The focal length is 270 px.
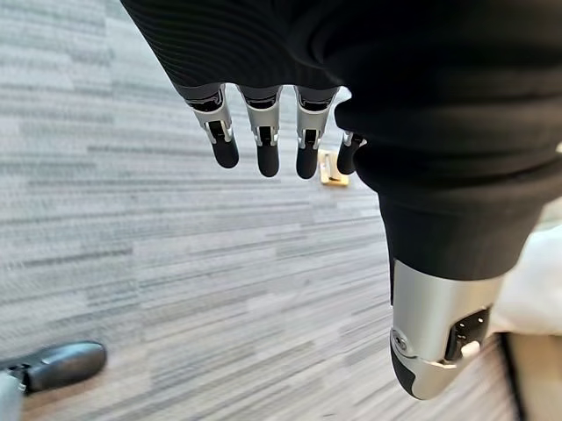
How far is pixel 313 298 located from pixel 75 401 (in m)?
0.526

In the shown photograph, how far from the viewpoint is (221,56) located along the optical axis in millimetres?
77

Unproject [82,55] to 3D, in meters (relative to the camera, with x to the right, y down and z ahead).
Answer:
(-0.400, -0.335, 0.529)

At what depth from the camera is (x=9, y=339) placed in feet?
1.396

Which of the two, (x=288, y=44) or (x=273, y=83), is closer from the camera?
(x=288, y=44)

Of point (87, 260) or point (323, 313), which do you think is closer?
point (87, 260)

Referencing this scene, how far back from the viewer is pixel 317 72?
0.263 feet

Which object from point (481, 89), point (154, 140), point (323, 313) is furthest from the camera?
point (323, 313)

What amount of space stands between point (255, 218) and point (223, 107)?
540 millimetres

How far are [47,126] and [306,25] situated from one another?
0.631 m

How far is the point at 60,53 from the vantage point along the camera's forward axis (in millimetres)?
511

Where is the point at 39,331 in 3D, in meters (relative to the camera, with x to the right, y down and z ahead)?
(-0.409, 0.173, 0.447)

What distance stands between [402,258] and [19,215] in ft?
2.018

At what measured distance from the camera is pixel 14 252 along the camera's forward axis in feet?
1.456

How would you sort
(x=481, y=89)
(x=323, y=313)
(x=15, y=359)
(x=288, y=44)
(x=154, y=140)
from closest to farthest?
(x=481, y=89) < (x=288, y=44) < (x=15, y=359) < (x=154, y=140) < (x=323, y=313)

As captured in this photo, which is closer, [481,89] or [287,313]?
[481,89]

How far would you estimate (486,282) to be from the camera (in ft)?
0.181

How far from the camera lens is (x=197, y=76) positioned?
0.089m

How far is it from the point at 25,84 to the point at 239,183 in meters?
0.425

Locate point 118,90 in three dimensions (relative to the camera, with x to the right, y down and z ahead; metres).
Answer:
(-0.341, -0.277, 0.554)

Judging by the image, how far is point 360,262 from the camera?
85.5 centimetres

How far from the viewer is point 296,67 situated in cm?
7.9

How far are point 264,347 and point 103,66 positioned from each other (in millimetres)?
695
